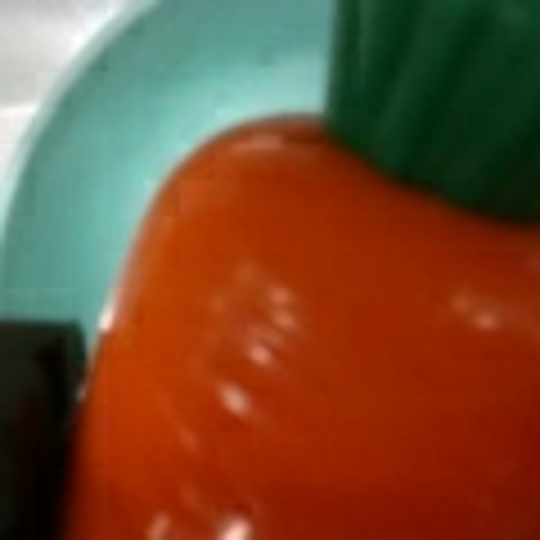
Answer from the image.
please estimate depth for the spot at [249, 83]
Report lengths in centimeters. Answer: That's 13.3 cm.
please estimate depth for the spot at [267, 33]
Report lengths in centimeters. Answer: That's 12.5 cm.
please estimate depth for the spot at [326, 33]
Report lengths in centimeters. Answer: That's 12.1 cm.
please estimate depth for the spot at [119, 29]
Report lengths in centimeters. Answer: That's 9.7 cm.
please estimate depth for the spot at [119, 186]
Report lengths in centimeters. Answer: That's 13.4 cm.
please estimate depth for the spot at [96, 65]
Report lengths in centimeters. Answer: That's 10.2 cm.
